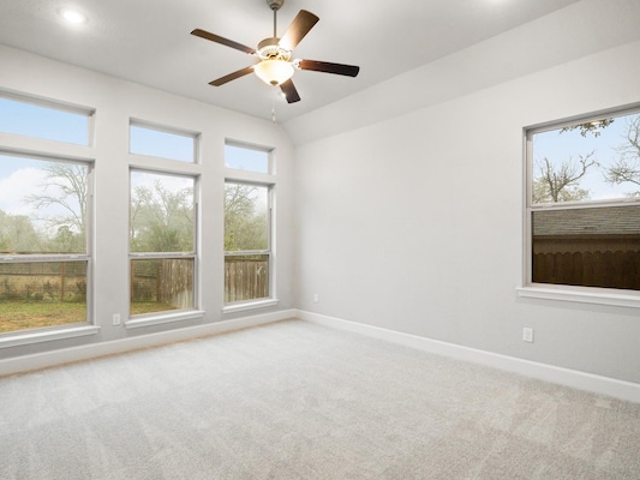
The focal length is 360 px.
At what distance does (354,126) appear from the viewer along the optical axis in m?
4.89

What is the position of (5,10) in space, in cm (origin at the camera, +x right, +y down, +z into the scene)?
(-250, -183, 271)

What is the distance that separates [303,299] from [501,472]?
386 cm

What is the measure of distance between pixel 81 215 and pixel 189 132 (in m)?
1.66

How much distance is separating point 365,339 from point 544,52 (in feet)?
11.3

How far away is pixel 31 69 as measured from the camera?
3334mm

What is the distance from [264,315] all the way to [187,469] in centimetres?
338

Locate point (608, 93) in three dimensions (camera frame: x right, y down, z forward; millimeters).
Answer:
(2331, -1195, 3070)

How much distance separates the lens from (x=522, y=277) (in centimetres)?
352

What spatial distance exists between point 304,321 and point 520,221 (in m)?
3.25

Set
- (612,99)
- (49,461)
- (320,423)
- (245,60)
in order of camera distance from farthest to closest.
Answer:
(245,60)
(612,99)
(320,423)
(49,461)

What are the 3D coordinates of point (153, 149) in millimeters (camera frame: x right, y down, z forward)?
(-2050, -1109, 4280)

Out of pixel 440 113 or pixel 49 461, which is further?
pixel 440 113

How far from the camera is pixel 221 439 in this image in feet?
7.26

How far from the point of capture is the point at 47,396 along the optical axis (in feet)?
8.96

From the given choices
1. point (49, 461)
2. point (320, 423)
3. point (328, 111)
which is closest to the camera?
point (49, 461)

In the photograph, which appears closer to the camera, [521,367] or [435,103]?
[521,367]

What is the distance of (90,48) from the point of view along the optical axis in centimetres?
330

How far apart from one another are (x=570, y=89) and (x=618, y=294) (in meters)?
1.78

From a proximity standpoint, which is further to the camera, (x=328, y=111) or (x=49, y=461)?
(x=328, y=111)

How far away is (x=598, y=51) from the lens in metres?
3.08

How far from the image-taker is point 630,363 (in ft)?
9.70

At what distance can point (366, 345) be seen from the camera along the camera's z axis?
14.1 feet
